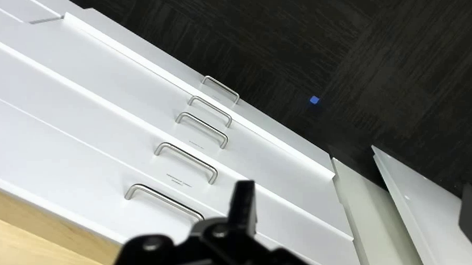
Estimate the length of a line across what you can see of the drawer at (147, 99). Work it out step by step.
Real span ~ 76.6 cm
Edges: (19, 26), (343, 211)
Apparent span = sqrt((343 - 19)**2 + (211 - 26)**2) = 373 px
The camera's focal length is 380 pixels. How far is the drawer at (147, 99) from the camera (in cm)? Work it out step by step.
Distance = focal length * real span / apparent span = 380 * 76.6 / 373 = 78.0 cm
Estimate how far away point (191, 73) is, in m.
1.053
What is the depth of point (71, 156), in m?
0.515
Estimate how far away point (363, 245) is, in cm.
82.2
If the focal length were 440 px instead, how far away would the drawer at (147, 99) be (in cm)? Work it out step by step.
Distance = focal length * real span / apparent span = 440 * 76.6 / 373 = 90.4 cm
